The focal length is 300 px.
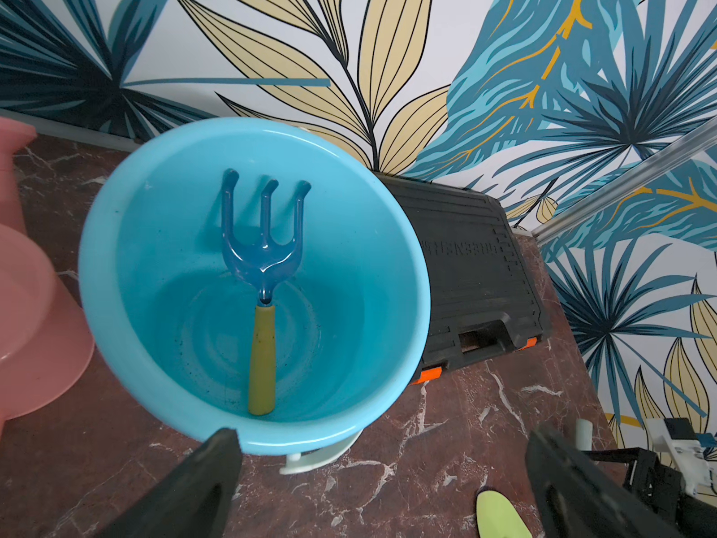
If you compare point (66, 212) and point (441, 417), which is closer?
point (66, 212)

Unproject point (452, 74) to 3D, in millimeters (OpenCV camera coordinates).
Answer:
(122, -235, 377)

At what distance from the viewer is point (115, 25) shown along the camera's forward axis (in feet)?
0.965

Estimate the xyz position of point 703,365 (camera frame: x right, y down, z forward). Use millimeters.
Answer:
(652, 171, 513)

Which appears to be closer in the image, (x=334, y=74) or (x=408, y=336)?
(x=408, y=336)

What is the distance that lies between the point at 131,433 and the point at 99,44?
33.6 cm

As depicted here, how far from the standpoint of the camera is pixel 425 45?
0.343 m

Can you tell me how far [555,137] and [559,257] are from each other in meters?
0.374

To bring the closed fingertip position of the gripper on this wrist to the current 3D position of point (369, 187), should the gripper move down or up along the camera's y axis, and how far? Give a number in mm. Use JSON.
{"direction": "up", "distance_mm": 117}

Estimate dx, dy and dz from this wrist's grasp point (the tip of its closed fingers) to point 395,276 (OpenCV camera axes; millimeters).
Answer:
(26, -43, 173)

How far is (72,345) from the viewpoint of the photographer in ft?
0.788

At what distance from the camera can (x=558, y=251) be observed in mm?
765

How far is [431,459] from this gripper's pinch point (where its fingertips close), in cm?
35.4

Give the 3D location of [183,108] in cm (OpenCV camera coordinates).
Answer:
(-20.2, -17.6, 37.0)

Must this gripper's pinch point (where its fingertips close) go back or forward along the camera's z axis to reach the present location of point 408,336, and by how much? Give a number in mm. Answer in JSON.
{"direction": "forward", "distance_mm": 129}

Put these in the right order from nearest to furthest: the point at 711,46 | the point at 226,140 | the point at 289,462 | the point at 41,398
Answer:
1. the point at 289,462
2. the point at 226,140
3. the point at 41,398
4. the point at 711,46

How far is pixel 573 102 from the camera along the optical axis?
1.455ft

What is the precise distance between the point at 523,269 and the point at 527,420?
242 millimetres

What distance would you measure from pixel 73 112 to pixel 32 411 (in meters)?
0.291

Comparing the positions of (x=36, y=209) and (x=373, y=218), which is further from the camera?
(x=36, y=209)

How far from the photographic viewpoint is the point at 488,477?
411 mm

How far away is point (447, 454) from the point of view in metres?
0.398

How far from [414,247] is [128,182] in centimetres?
19.3

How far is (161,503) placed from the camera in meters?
0.068

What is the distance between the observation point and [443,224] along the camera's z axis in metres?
0.467

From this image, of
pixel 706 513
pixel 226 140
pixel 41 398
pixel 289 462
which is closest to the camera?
pixel 289 462

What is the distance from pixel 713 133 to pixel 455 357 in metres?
0.656
